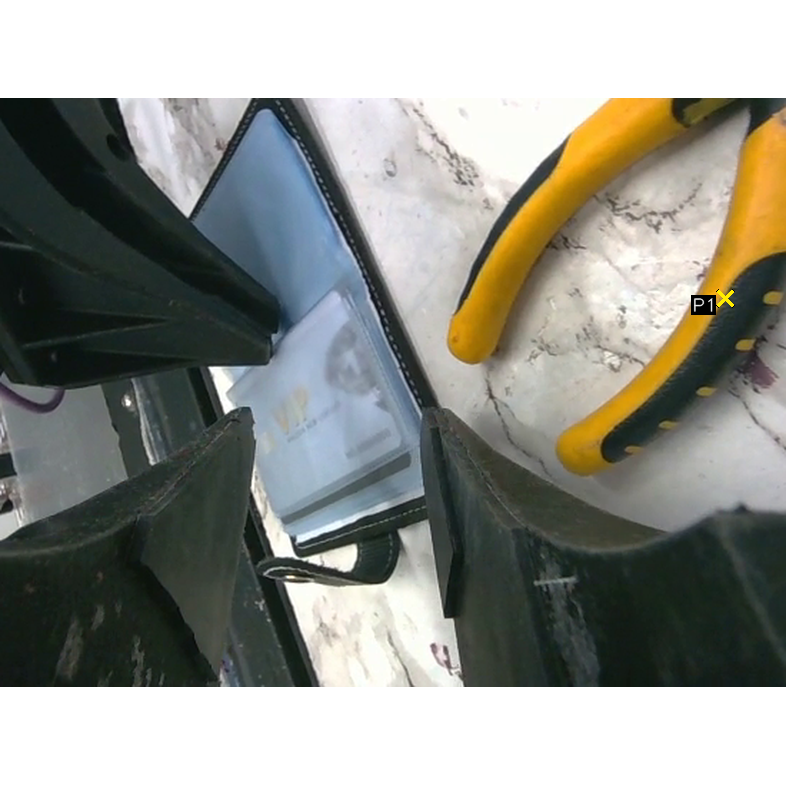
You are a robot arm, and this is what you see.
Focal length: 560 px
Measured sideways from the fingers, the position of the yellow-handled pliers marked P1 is 6.9 cm to the right.
